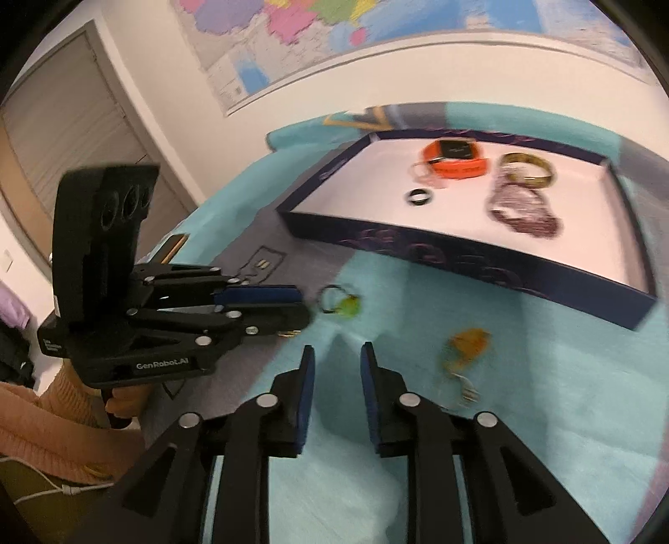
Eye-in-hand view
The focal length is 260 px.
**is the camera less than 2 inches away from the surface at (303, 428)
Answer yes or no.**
no

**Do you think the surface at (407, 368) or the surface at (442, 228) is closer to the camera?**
surface at (407, 368)

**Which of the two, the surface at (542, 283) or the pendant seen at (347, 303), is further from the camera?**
pendant seen at (347, 303)

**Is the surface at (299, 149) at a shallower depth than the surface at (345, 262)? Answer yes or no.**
no

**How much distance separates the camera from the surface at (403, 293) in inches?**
6.1

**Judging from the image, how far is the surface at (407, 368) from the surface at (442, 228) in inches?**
4.3

